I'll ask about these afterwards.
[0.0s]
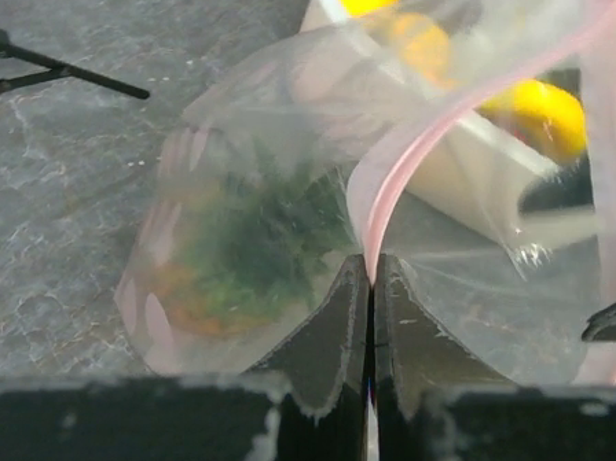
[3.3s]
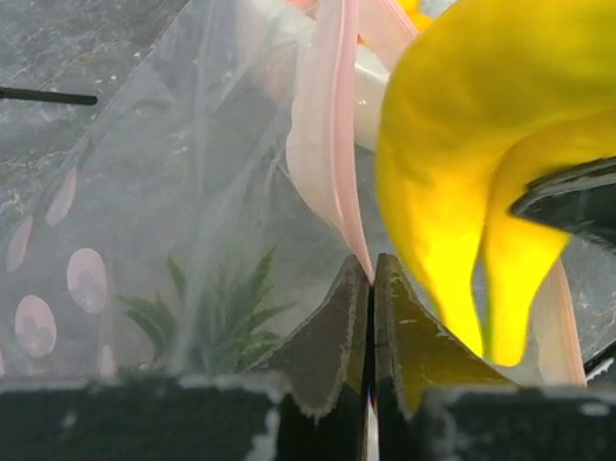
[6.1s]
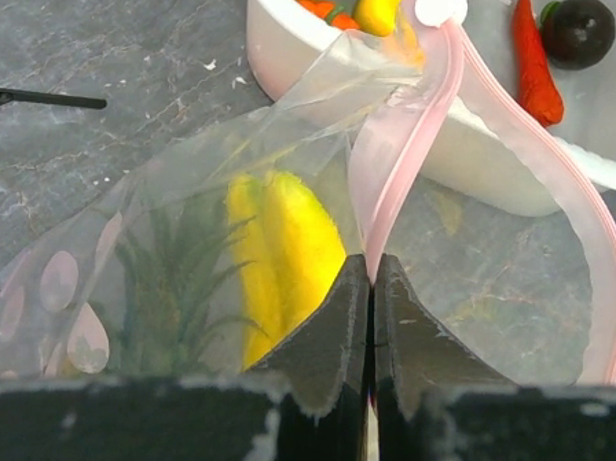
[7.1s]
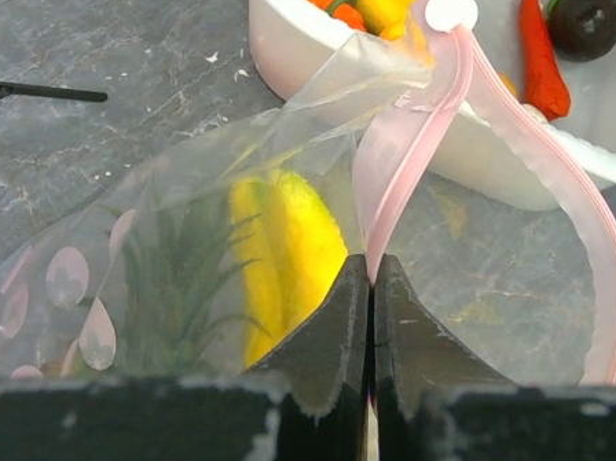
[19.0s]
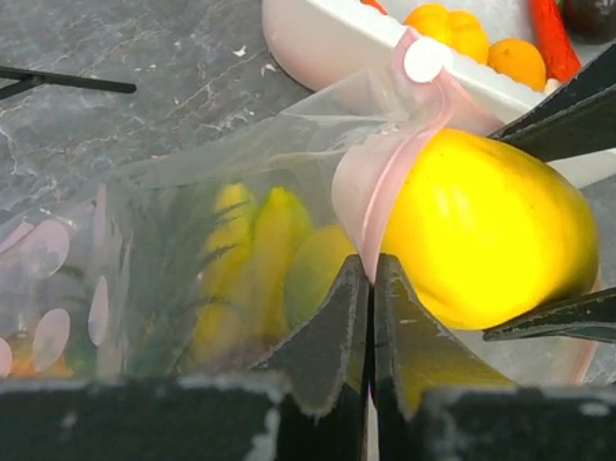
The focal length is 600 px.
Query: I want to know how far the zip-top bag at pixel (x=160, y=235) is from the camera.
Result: Measured from the camera, the zip-top bag at pixel (x=160, y=235) is 15.3 inches away.
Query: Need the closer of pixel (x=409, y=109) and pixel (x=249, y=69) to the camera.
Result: Of pixel (x=409, y=109) and pixel (x=249, y=69), the shallower in depth is pixel (x=409, y=109).
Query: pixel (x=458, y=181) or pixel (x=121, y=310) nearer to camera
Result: Between pixel (x=121, y=310) and pixel (x=458, y=181), the nearer to the camera turns out to be pixel (x=458, y=181).
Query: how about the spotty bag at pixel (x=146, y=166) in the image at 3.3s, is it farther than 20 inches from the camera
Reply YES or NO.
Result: NO
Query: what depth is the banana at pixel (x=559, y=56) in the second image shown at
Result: The estimated depth of the banana at pixel (x=559, y=56) in the second image shown from the camera is 3.5 inches.
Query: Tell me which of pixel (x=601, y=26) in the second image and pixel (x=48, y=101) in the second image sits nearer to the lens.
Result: Depth-wise, of pixel (x=601, y=26) in the second image and pixel (x=48, y=101) in the second image, the nearer is pixel (x=601, y=26) in the second image.
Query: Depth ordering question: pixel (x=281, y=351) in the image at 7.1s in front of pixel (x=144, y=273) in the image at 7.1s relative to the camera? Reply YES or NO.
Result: YES
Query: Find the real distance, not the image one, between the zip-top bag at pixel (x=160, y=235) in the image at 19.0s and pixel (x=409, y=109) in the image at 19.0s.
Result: The zip-top bag at pixel (x=160, y=235) in the image at 19.0s and pixel (x=409, y=109) in the image at 19.0s are 9.2 inches apart.
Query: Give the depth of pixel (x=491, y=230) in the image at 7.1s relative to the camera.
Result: Pixel (x=491, y=230) in the image at 7.1s is at a depth of 18.1 inches.
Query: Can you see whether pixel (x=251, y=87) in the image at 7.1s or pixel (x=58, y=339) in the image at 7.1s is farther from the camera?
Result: Given pixel (x=251, y=87) in the image at 7.1s and pixel (x=58, y=339) in the image at 7.1s, the farther one from the lens is pixel (x=251, y=87) in the image at 7.1s.
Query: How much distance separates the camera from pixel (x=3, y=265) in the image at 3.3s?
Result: In camera coordinates, pixel (x=3, y=265) in the image at 3.3s has a depth of 15.6 inches.
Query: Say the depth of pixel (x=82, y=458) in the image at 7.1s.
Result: Measured from the camera, pixel (x=82, y=458) in the image at 7.1s is 1.3 inches away.
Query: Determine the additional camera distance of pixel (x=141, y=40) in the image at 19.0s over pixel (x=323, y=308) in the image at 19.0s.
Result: The distance from the camera to pixel (x=141, y=40) in the image at 19.0s minus the distance to pixel (x=323, y=308) in the image at 19.0s comes out to 13.2 inches.
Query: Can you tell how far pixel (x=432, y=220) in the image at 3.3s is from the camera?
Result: The camera depth at pixel (x=432, y=220) in the image at 3.3s is 6.2 inches.
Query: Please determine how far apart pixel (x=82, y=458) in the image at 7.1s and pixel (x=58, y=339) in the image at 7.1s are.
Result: Straight-line distance, pixel (x=82, y=458) in the image at 7.1s to pixel (x=58, y=339) in the image at 7.1s: 14.9 inches.
